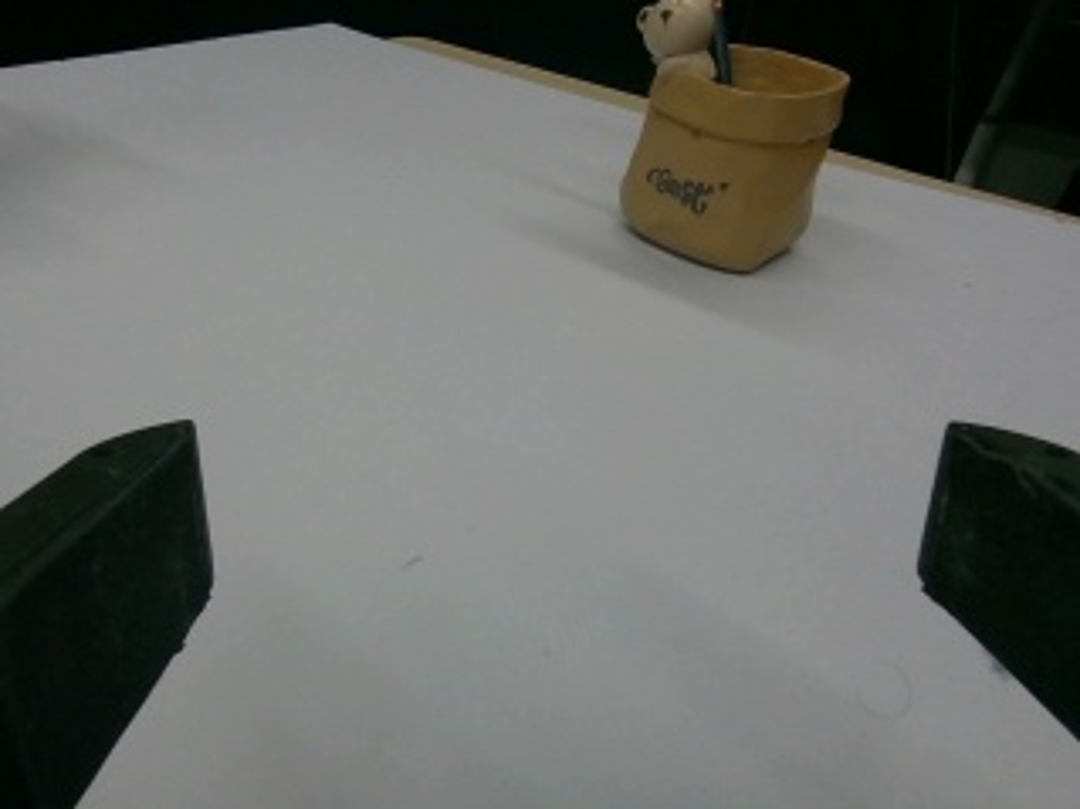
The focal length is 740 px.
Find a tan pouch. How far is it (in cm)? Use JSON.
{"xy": [719, 187], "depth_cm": 30.1}
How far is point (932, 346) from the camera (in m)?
0.285
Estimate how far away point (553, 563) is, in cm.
19.4
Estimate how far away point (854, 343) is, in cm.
28.4
